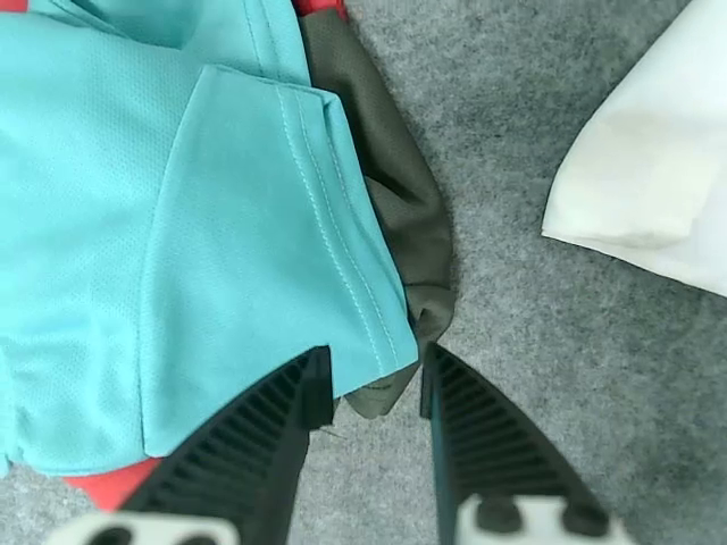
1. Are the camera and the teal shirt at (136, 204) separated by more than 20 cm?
Nope.
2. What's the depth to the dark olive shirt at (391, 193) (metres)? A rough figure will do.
0.20
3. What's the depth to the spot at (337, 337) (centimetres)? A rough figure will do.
18
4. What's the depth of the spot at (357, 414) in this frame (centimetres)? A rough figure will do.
25
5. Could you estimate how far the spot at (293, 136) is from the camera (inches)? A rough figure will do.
7
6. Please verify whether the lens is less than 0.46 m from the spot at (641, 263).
Yep.
